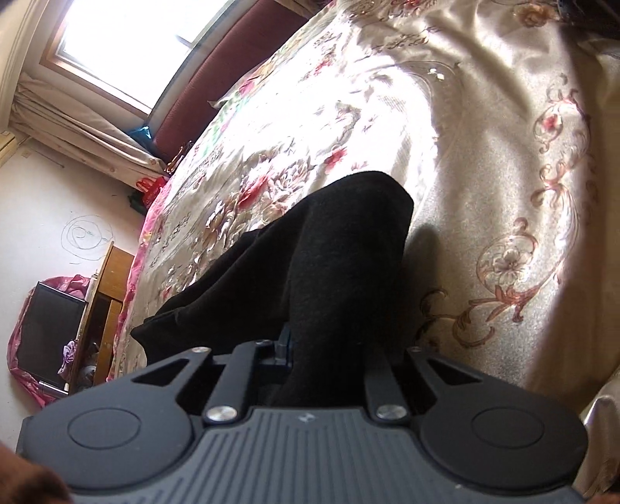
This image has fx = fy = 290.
Which has more distance from the camera: pixel (147, 84) or pixel (472, 52)? Answer: Pixel (147, 84) sits farther back.
Which has more distance from the camera: pixel (259, 18) or pixel (296, 153)? Answer: Pixel (259, 18) sits farther back.
Which has more distance from the camera: pixel (433, 445) or pixel (137, 45)? Answer: Pixel (137, 45) sits farther back.
What distance is pixel (94, 92) from the camera at? Answer: Approximately 5.4 feet.
Next, the distance between pixel (296, 153) and pixel (472, 52). Answer: Roughly 0.8 feet in a straight line.
